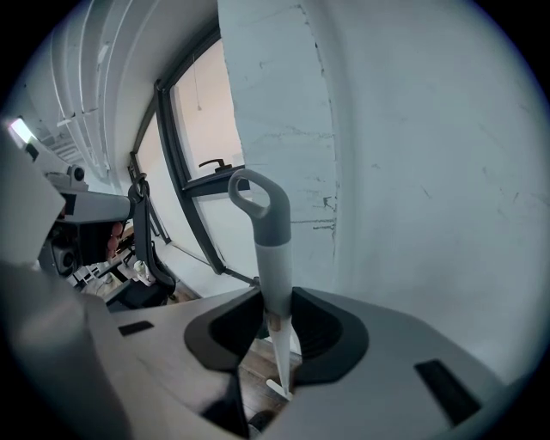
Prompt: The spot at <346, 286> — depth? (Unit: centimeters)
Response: about 21.8cm

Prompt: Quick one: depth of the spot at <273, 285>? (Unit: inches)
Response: about 3.3in

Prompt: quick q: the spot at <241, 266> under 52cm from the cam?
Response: no

